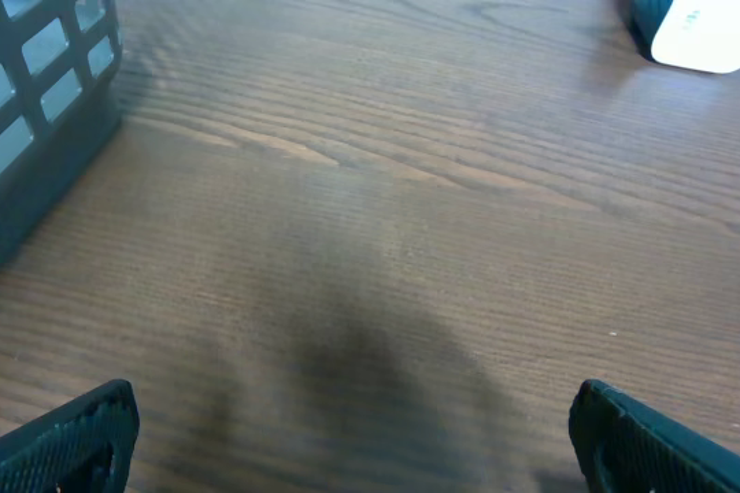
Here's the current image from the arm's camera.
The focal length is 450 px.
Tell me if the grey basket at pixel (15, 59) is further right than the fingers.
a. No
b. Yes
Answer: a. No
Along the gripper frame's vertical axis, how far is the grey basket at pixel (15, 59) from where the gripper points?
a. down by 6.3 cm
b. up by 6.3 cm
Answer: b. up by 6.3 cm
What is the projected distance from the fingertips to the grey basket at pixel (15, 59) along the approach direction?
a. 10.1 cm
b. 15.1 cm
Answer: a. 10.1 cm
